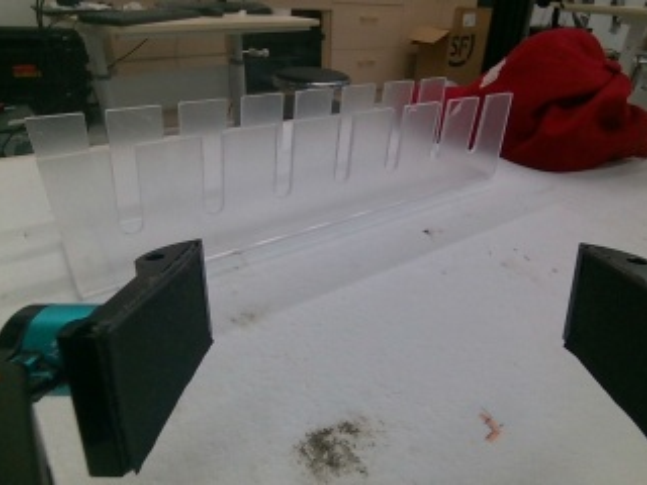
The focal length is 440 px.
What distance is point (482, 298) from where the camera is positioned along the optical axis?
214mm

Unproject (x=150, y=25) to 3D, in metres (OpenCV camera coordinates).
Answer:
(-0.494, -0.623, 1.274)

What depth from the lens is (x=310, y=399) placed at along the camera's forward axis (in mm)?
162

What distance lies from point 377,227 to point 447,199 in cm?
7.2

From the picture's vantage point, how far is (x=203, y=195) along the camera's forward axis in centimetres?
21.6

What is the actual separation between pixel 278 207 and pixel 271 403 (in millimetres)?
115

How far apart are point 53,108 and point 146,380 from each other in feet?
8.805

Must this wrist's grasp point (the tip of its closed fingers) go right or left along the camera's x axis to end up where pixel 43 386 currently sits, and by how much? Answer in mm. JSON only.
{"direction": "left", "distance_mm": 57}

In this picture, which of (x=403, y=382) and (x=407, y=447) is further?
(x=403, y=382)

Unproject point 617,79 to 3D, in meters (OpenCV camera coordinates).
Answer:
(0.265, -0.147, 0.381)

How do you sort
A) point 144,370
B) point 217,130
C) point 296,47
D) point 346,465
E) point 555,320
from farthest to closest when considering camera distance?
point 296,47, point 217,130, point 555,320, point 346,465, point 144,370

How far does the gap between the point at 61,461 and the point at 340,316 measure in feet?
0.374

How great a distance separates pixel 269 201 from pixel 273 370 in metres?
0.099

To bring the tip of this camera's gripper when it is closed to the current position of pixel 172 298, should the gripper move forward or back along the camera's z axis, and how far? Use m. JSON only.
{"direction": "back", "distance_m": 0.029}

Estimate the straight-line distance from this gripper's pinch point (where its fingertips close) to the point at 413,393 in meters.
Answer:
0.073

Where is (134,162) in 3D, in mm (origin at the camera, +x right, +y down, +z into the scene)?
(-81, -34, 192)

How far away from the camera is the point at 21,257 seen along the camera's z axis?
0.776 ft

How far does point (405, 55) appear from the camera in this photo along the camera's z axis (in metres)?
3.007

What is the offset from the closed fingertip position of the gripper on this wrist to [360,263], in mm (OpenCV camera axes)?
(6, 4, 126)

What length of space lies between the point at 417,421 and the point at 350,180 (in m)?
0.151

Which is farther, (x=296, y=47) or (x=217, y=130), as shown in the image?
(x=296, y=47)

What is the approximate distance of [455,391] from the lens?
16.5cm

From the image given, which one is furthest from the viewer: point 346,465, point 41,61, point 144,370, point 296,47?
point 296,47

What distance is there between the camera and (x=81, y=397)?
0.211ft

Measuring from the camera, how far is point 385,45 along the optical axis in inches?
113.89

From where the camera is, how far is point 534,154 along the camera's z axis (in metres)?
0.364

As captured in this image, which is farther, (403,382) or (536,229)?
(536,229)
